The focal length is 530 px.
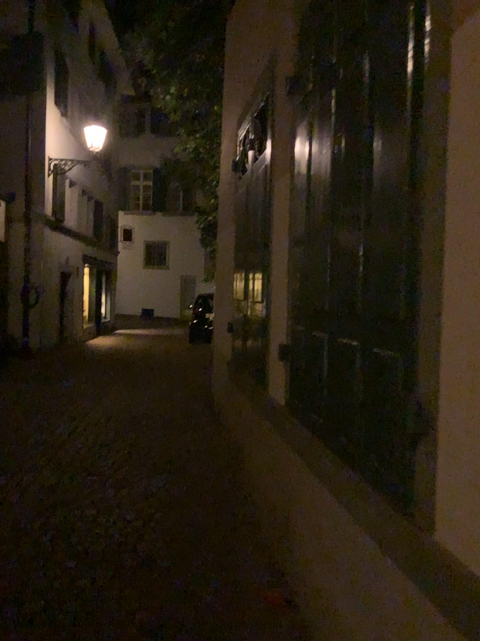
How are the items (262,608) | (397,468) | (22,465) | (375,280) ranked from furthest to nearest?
1. (22,465)
2. (262,608)
3. (375,280)
4. (397,468)

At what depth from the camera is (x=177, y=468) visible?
447cm

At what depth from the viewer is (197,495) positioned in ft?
12.8

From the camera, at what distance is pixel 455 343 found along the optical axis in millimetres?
1351

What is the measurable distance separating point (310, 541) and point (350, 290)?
3.88 ft

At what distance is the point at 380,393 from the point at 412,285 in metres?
0.41

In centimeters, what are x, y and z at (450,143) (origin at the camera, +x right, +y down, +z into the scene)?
(54, -44, 137)

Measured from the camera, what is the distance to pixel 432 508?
1448 millimetres

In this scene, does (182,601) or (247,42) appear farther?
(247,42)

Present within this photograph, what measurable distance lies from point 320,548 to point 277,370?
1116mm

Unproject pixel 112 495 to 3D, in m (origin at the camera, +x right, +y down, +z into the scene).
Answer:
(-0.92, 1.32, 3.86)

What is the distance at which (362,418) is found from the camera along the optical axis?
6.29 ft

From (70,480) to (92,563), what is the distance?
1288 millimetres

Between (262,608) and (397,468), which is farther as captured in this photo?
(262,608)

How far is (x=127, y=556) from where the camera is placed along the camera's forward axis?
3.02m

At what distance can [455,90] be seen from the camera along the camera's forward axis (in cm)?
133

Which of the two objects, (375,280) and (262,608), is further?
(262,608)

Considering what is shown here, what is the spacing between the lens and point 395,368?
167 centimetres

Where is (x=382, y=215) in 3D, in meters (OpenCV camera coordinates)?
(0.48, -0.33, 1.78)

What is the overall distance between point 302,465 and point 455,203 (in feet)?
5.26

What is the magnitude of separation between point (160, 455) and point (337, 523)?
2.93 meters

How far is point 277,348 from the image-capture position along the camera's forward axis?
125 inches

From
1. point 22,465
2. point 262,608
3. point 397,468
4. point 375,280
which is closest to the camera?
point 397,468
